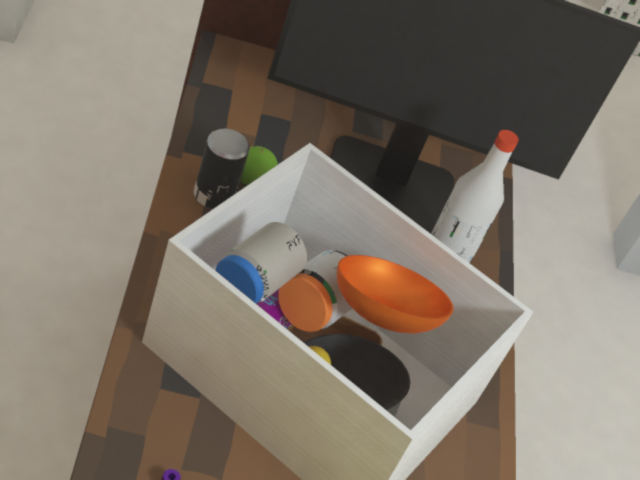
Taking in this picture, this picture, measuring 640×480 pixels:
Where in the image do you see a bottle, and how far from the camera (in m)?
(475, 201), 1.775 m

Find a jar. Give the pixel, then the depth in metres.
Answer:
(264, 261), 1.539 metres

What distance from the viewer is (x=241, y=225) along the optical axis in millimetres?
1684

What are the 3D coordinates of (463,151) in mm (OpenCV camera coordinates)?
(259, -160, 2154)

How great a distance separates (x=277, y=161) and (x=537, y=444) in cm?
103.5

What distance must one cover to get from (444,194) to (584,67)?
0.364 metres

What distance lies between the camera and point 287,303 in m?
1.637

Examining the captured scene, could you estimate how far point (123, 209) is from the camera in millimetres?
2791

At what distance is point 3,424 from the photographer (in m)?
2.332

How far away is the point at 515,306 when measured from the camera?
1620 millimetres

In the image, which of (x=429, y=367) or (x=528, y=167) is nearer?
(x=429, y=367)

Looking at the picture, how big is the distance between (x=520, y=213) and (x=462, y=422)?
1.491 meters

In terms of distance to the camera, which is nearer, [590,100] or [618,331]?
[590,100]

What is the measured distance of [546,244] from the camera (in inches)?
122.14

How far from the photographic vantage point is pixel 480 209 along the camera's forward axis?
1.779 meters

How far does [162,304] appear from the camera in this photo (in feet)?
5.272

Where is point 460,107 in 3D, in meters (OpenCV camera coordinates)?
(0.222, -0.209, 1.886)

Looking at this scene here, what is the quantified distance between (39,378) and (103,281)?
0.297 meters

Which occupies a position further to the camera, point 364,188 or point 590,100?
point 590,100
